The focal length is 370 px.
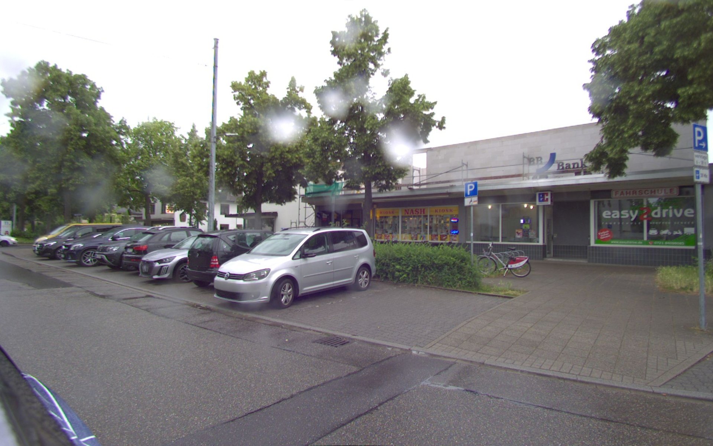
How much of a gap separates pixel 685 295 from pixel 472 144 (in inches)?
518

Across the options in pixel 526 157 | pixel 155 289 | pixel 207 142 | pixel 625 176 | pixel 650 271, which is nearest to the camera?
pixel 155 289

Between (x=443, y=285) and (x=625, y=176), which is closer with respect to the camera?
(x=443, y=285)

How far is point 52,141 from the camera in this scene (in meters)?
26.3

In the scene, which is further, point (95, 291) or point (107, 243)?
point (107, 243)

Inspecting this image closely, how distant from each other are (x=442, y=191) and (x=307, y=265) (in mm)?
13876

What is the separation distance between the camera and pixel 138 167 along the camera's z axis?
32.5m

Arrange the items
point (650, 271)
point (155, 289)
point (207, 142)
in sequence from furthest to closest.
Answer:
point (207, 142), point (650, 271), point (155, 289)

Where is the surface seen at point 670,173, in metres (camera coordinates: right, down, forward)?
(12.27, -1.79, 14.22)

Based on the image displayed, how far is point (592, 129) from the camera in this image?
16.9m

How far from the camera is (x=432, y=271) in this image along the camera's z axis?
10348 mm

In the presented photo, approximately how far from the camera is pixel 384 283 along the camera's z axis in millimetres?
11003

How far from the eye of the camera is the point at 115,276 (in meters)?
13.1

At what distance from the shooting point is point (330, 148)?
15569 mm

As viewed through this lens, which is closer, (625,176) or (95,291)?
(95,291)

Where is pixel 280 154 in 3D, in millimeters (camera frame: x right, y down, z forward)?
(-3955, -3689, 20746)

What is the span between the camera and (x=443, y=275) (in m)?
10.1

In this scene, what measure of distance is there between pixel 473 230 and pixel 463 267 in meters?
12.1

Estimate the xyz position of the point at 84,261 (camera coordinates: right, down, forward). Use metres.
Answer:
(-11.23, 1.64, 15.61)

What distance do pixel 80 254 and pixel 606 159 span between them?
67.7ft

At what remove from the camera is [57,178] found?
1044 inches

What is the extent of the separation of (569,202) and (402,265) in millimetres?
12845

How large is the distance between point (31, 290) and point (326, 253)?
7985 millimetres
